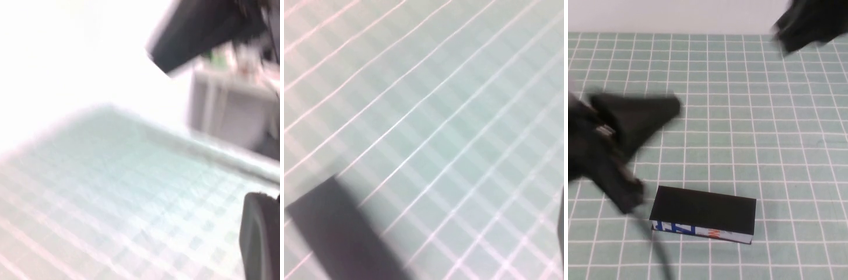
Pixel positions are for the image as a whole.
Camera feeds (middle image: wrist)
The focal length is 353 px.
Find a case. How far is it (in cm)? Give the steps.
Position in the image: (334, 233)
Edges: (320, 263), (371, 227)
Size in pixels = √((371 - 320)² + (263 - 227)²) = 62 px
Physical size ≈ 7.1 cm
Depth = focal length · physical size / size in pixels = 353 · 7.1 / 62 = 40.4 cm
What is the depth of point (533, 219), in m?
0.477
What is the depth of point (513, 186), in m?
0.489
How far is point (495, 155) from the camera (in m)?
0.500
